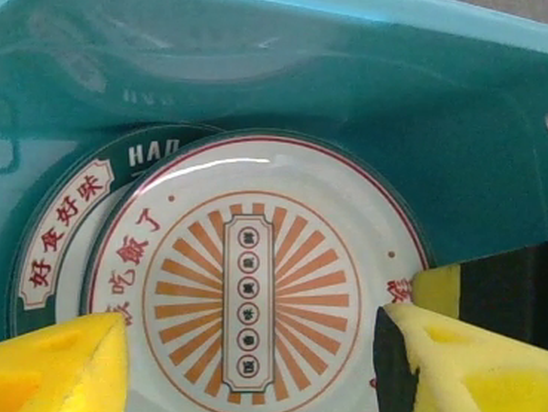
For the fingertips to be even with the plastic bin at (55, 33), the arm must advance 9.0 centimetres.
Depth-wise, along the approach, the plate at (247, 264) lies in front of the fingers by 16.3 centimetres.
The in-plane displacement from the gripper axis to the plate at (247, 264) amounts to 0.3 centimetres to the left and 12.0 centimetres down.
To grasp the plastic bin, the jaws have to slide left.
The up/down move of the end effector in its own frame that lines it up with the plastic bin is 2.2 centimetres up.
